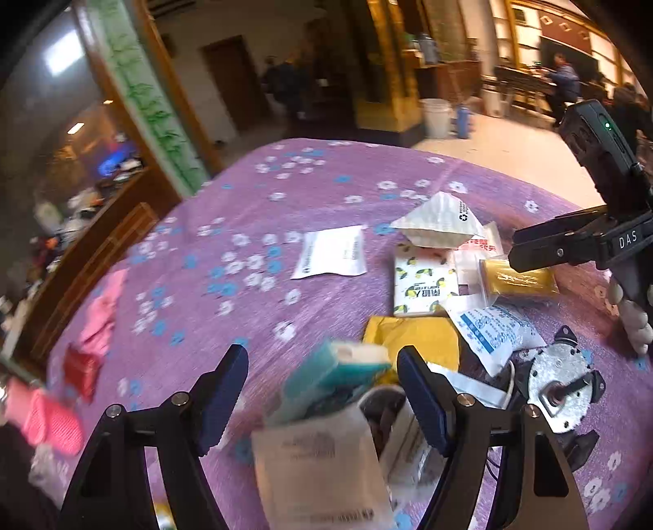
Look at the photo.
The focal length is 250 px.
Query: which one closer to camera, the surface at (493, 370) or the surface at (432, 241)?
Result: Looking at the surface at (493, 370) and the surface at (432, 241), what sits nearer the lens is the surface at (493, 370).
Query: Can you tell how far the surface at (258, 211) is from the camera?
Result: From the viewpoint of this photo, the surface at (258, 211) is 378 mm away.
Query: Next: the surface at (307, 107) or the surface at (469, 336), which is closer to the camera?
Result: In the depth comparison of the surface at (307, 107) and the surface at (469, 336), the closer one is the surface at (469, 336).
